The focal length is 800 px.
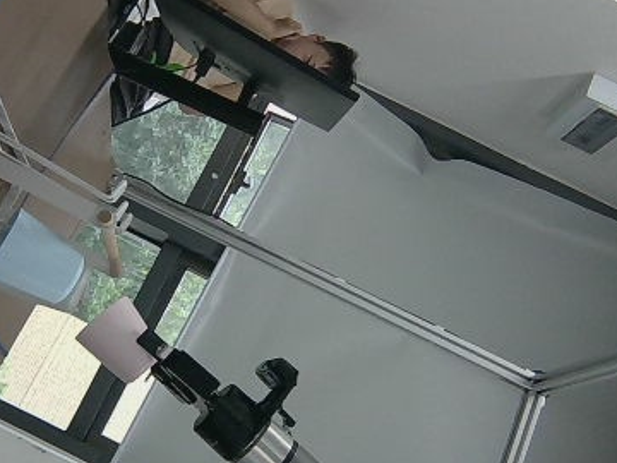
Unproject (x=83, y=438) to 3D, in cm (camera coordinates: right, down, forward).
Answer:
(-77.5, 71.2, 266.5)

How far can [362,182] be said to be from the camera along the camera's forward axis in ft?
10.30

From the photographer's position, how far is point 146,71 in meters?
1.29

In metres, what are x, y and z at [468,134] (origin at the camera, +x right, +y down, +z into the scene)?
(0.621, -0.376, 3.209)

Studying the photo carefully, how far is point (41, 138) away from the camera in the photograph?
3.312 feet

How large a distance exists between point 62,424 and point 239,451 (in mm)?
2017

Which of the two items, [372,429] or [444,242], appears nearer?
[372,429]

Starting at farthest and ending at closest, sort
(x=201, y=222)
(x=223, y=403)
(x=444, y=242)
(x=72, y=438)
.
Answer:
1. (x=444, y=242)
2. (x=72, y=438)
3. (x=201, y=222)
4. (x=223, y=403)

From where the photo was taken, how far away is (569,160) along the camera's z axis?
3.10 m

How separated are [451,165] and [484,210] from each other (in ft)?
0.71

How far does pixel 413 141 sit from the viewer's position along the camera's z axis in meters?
3.22

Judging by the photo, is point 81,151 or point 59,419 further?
point 59,419

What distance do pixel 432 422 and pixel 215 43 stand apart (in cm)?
196.7

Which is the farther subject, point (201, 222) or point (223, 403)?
point (201, 222)

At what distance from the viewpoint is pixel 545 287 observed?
3.12 metres

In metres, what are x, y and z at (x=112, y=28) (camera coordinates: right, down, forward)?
(-0.319, -0.331, 1.290)

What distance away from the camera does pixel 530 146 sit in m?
3.12

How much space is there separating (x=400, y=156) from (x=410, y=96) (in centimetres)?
23.3

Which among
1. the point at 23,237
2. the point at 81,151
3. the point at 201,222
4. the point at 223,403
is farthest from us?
the point at 201,222

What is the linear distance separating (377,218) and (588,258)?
2.723 feet

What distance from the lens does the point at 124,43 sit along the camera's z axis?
1460 millimetres

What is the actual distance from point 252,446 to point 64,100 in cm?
50.7

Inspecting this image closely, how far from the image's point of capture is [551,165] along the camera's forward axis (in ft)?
10.43
